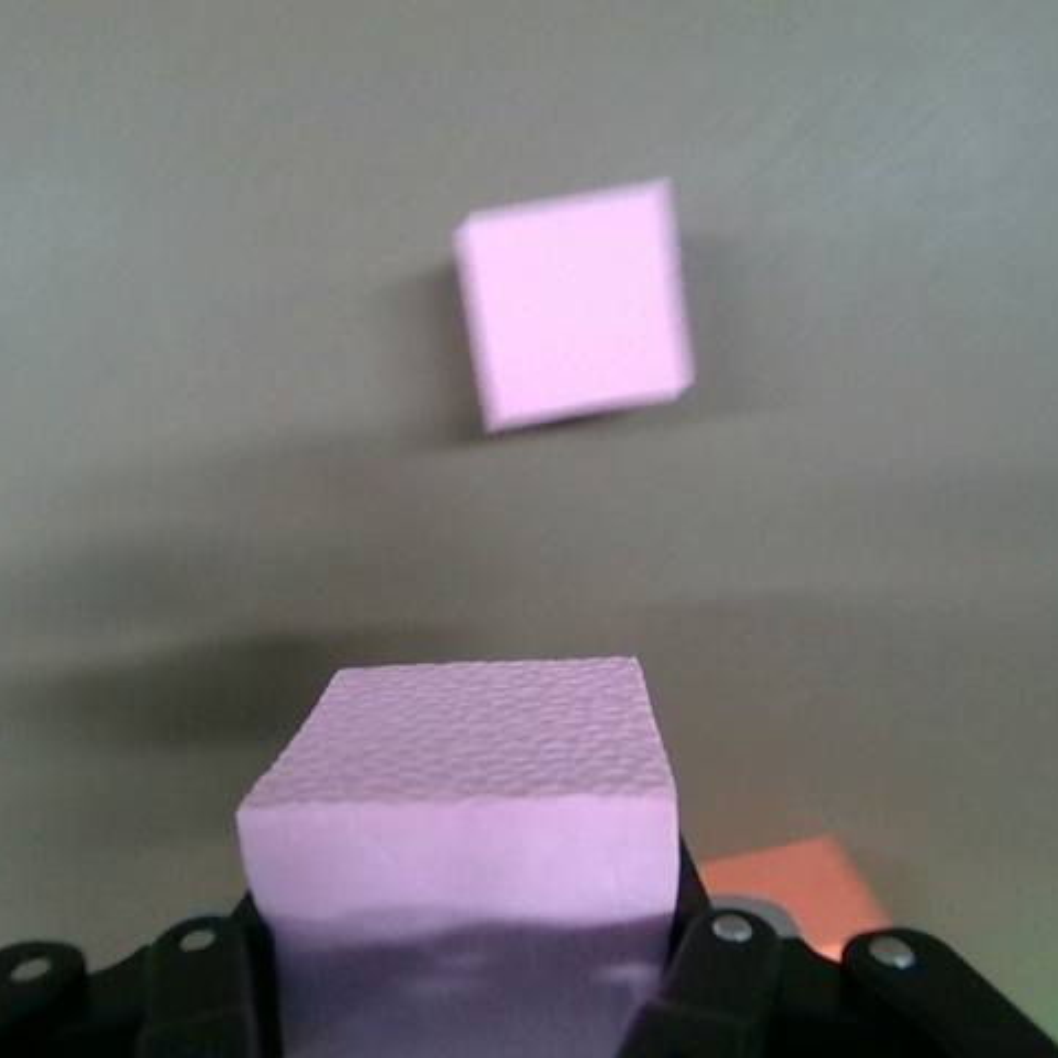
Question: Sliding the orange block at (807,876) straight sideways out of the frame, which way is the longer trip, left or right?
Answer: Left

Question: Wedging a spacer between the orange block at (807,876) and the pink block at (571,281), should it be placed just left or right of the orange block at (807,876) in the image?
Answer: Left

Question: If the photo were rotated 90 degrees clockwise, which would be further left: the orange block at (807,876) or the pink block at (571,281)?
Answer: The orange block

